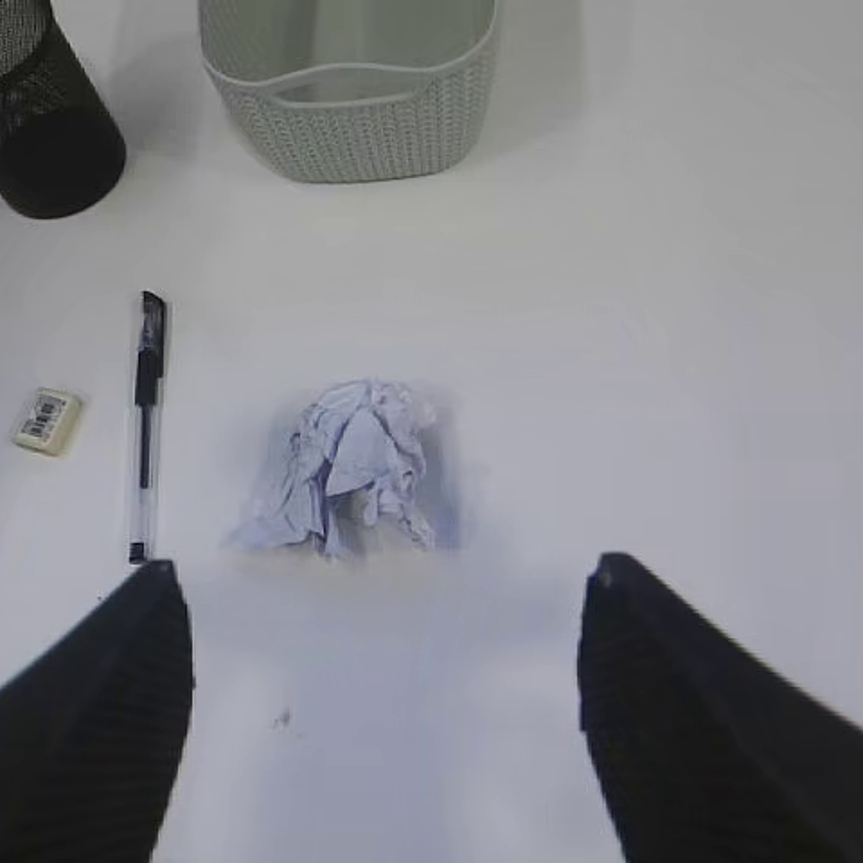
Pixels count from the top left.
Laying a cloth over one half of the frame, left or right, which half leaves the pen holder near x=33, y=151 uncovered?
right
Drag the pen holder near x=33, y=151 horizontally toward the nearest side edge of the frame. Which of its sides is at the back, left or right?
right
